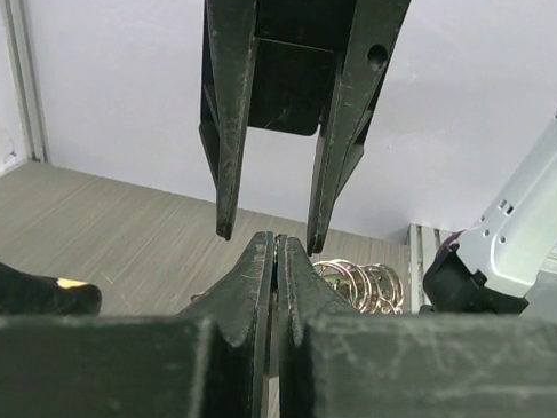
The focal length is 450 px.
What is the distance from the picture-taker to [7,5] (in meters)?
0.732

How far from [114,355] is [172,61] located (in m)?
0.765

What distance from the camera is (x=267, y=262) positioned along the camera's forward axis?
4.54 inches

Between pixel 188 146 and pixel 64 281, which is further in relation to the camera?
pixel 188 146

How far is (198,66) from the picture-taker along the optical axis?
0.729m

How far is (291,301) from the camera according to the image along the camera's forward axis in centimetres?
8.9

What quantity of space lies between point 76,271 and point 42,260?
0.179ft

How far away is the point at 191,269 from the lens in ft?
2.024

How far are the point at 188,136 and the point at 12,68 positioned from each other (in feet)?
1.106

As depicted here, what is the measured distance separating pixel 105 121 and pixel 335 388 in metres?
0.866

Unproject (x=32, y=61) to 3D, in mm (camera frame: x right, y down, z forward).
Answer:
(-444, -267, 794)

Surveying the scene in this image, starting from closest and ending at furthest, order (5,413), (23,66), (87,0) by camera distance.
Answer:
(5,413), (87,0), (23,66)

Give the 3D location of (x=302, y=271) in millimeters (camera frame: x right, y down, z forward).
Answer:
(6, 15, 107)

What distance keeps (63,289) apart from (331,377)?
19.29 inches

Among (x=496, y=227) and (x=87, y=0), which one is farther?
(x=87, y=0)

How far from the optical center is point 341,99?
0.574ft

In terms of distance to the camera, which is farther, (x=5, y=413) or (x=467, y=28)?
(x=467, y=28)

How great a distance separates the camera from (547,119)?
2.117 ft

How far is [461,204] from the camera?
74.0 cm

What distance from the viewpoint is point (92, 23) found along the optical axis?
736 millimetres

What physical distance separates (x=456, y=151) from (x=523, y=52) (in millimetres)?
167

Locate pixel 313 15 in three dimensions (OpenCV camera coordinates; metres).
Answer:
(0.015, -0.081, 0.184)

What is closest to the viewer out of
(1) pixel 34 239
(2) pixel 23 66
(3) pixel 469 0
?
(3) pixel 469 0
